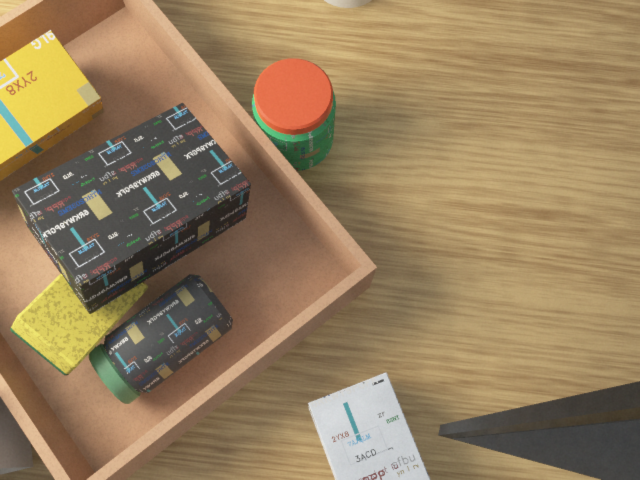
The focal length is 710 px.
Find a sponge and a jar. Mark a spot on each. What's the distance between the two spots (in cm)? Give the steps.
Sponge: pixel (68, 324), depth ≈ 56.9 cm
Jar: pixel (296, 110), depth ≈ 61.3 cm
Difference in the image plane ≈ 25.5 cm
Depth difference = 61.3 − 56.9 = 4.4 cm
Distance = √(difference in the image plane² + depth difference²) = √(25.5² + 4.4²) = 25.9 cm
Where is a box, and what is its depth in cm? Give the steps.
Location: (134, 205)
Edge pixels: (101, 144), (174, 262)
Apparent span = √((174 − 101)² + (262 − 144)²) = 139 px
Physical span ≈ 11.3 cm
Distance from the camera = focal length × physical span ÷ apparent span = 710 × 11.3 ÷ 139 = 57.7 cm
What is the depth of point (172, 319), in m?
0.590
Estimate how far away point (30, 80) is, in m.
0.603
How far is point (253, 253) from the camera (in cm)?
67.0
